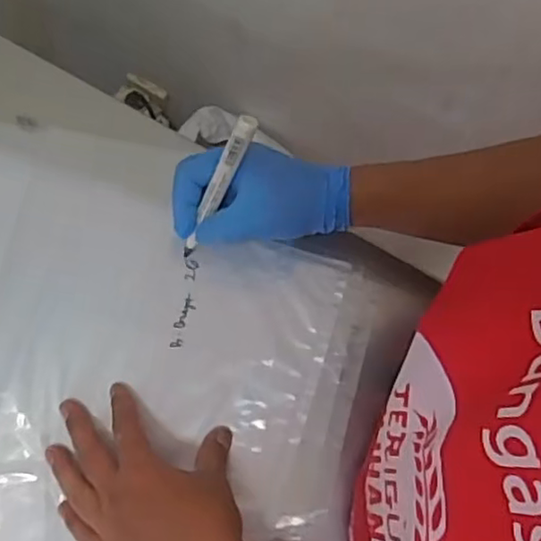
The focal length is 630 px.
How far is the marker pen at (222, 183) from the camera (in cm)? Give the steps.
Opposite edges: (252, 117), (185, 252)
True span parallel to the image plane ≈ 11.8 cm
Span in the image = √((252 - 185)² + (252 - 117)²) = 151 px
Depth = focal length · true span / span in the image = 630 · 11.8 / 151 = 49.2 cm
